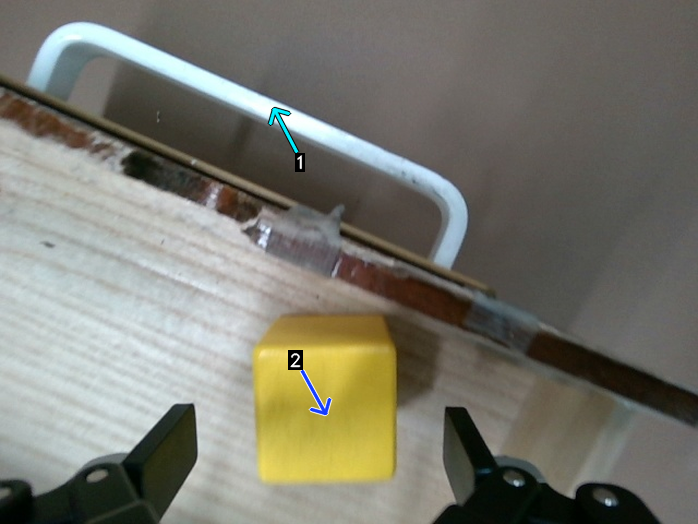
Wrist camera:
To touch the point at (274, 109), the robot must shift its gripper 1.7 cm left, 11.5 cm up and 0.1 cm back.
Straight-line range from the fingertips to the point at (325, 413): 2.1 cm.
